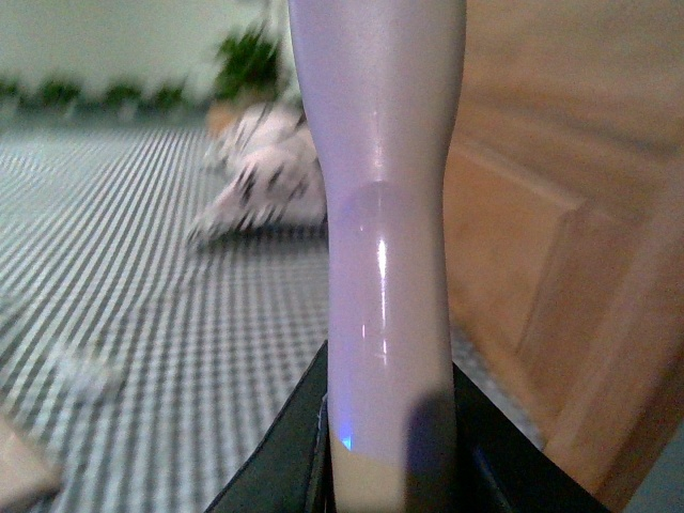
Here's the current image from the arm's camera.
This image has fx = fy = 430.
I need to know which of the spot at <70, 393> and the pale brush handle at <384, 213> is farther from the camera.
the spot at <70, 393>
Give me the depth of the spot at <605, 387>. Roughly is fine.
359 millimetres
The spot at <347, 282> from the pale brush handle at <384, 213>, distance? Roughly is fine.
14 millimetres
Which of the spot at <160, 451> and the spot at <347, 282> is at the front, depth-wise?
the spot at <347, 282>
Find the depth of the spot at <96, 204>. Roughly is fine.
892 millimetres
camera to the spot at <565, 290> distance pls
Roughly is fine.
406 millimetres
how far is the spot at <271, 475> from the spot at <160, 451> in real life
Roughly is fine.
394 millimetres
